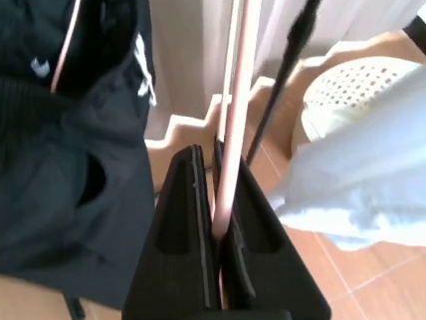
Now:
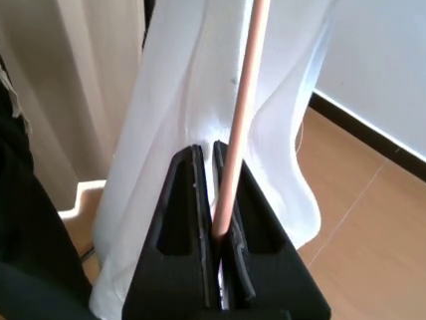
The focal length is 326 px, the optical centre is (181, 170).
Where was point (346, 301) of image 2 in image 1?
out of view
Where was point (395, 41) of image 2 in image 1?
out of view
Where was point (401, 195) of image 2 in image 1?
out of view
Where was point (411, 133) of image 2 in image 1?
out of view
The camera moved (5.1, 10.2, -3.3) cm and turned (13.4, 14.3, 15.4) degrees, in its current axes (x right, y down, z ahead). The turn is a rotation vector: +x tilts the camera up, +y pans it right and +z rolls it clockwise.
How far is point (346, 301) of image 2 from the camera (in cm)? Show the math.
Match in image 1: out of view, so can't triangulate
Depth by eye ≈ 112.1 cm
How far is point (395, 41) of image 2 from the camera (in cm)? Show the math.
Match in image 1: out of view, so can't triangulate
Depth by eye ≈ 119.3 cm
